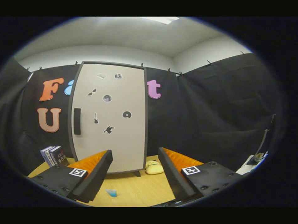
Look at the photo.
Question: Does the pale cabinet door at pixel (116,140) appear deeper in the image than the point at (191,149)?
Answer: no

Question: Which is more close to camera, the point at (67,155) or the dark upright handle at pixel (77,121)?
Answer: the dark upright handle at pixel (77,121)

Question: What's the camera's distance to the point at (153,98)?
Answer: 1.249 metres

Question: Depth of the point at (114,176) from the viewer?
Answer: 0.476 metres

Question: For this image, determine the depth of the point at (174,102).
Answer: 1.361 metres

